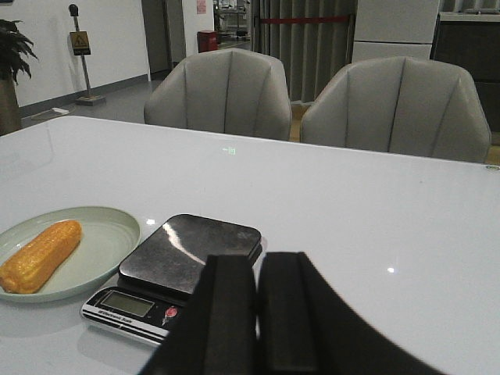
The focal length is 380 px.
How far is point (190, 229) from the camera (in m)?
0.510
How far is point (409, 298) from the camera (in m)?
0.444
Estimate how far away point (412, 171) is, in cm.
76.3
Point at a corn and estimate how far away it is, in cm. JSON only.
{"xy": [25, 273], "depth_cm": 43.6}
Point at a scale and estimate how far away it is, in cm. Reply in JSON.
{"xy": [139, 304], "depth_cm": 40.7}
